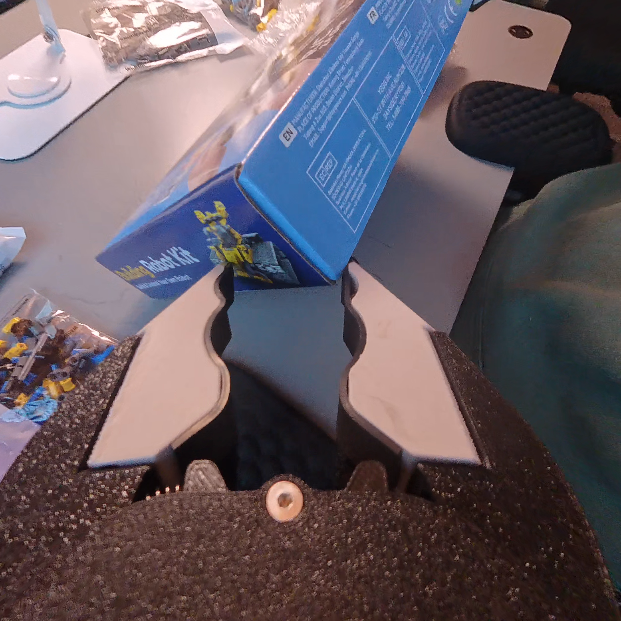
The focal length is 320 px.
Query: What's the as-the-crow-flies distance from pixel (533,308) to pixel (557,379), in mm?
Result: 53 mm
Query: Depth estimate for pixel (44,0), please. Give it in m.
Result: 0.356 m
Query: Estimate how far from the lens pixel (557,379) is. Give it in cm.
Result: 22.5 cm
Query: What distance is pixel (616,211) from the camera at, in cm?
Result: 24.7 cm
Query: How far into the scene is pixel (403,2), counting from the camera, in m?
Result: 0.159 m
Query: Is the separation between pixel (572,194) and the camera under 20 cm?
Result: nope
